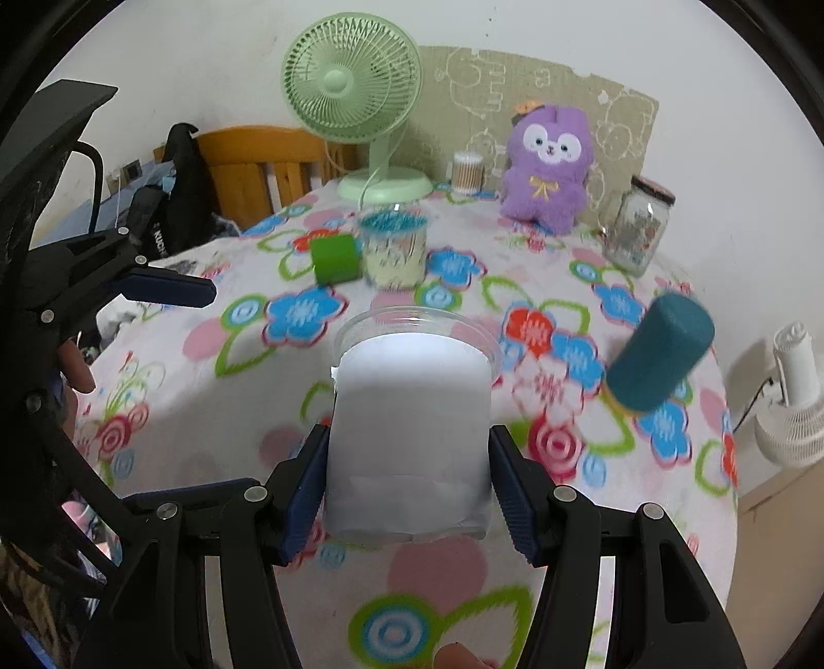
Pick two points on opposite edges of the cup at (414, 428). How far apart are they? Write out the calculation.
Real size ≈ 5.4 cm
Edge pixels: (332, 423), (488, 433)
Apparent size = √((488 - 332)² + (433 - 423)²) = 156 px
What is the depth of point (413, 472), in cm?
9.0
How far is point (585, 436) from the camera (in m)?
0.217
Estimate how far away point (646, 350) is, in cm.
18.8
